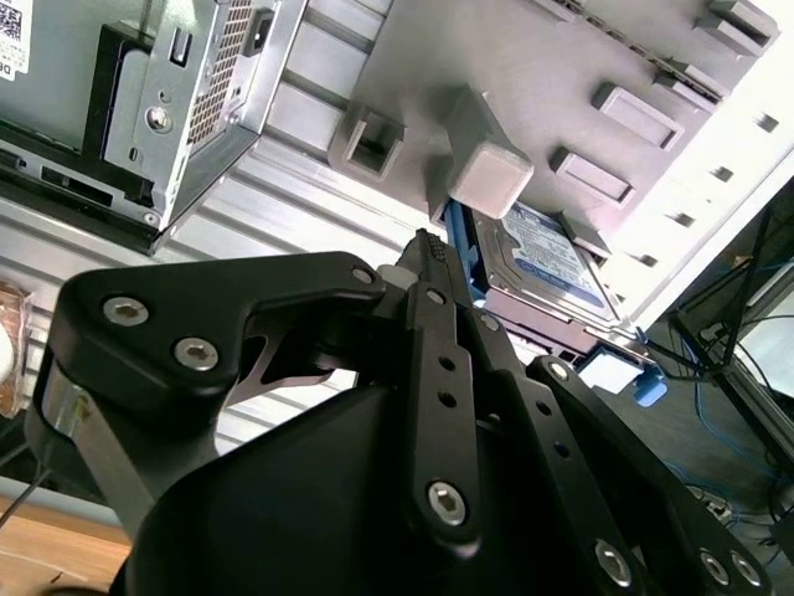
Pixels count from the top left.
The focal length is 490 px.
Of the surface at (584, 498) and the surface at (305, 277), the surface at (584, 498) is higher.
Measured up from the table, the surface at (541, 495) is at 29.3 centimeters.
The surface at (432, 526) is 30.7 centimeters above the table.
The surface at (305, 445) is 29.4 centimeters above the table.
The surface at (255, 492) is 30.5 centimeters above the table.
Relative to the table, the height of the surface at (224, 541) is 31.2 centimeters.
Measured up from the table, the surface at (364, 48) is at 0.0 centimeters.
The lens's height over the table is 34.3 centimeters.
